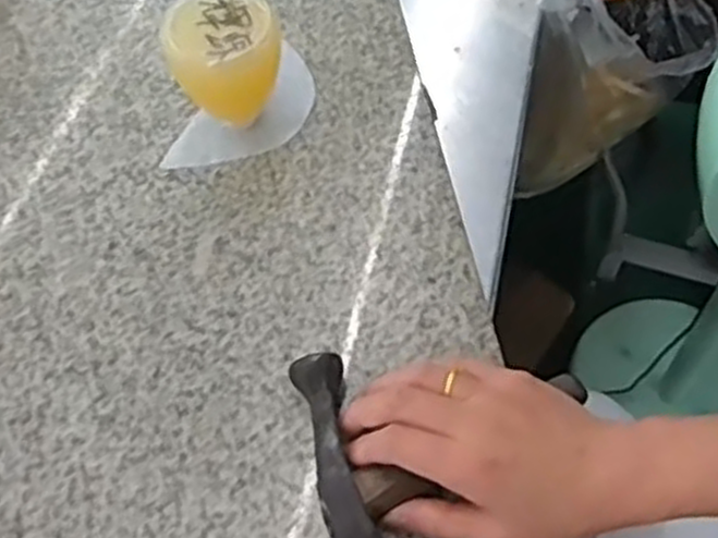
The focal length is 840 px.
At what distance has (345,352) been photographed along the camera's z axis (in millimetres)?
475

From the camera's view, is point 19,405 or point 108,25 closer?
point 19,405

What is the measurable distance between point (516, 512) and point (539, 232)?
0.996m

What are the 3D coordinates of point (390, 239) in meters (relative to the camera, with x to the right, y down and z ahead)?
(0.020, -0.019, 0.509)

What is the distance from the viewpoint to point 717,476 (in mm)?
378

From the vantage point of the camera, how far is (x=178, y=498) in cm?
44.3

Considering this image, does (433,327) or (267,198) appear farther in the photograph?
(267,198)

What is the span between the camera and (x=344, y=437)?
1.430ft

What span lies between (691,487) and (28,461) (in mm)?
324

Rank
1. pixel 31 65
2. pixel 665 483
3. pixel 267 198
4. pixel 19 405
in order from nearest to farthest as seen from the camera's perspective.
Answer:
pixel 665 483 < pixel 19 405 < pixel 267 198 < pixel 31 65

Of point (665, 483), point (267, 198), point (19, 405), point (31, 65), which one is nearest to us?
point (665, 483)

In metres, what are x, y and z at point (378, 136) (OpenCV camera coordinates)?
(0.014, -0.088, 0.547)

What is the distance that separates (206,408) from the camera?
0.464 metres

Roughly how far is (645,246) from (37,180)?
98.7 cm

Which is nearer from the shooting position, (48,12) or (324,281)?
(324,281)

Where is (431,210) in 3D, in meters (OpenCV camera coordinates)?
(0.046, -0.037, 0.518)

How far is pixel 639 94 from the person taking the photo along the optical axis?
83.9 cm

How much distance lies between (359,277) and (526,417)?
14.1cm

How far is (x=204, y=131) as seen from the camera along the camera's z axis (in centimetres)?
55.2

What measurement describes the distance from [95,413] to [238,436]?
0.076m

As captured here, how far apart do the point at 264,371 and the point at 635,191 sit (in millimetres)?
1177

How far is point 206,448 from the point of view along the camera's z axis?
17.89 inches

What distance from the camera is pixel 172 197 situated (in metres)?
0.531
